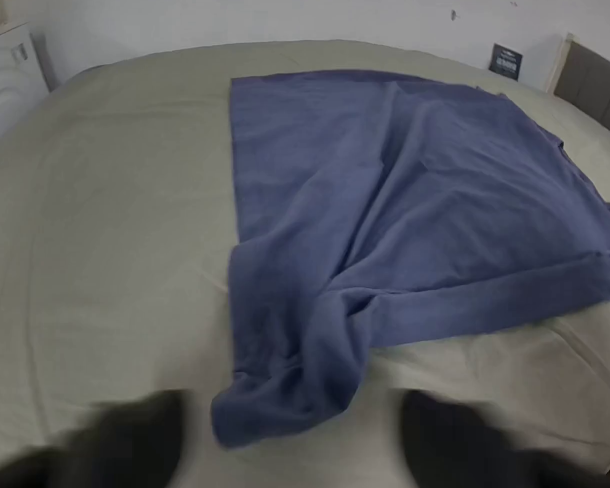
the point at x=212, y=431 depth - 0.126 metres
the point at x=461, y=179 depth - 0.275 metres
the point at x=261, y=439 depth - 0.124 metres
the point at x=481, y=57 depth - 0.885 metres
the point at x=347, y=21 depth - 0.812 metres
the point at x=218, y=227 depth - 0.216 metres
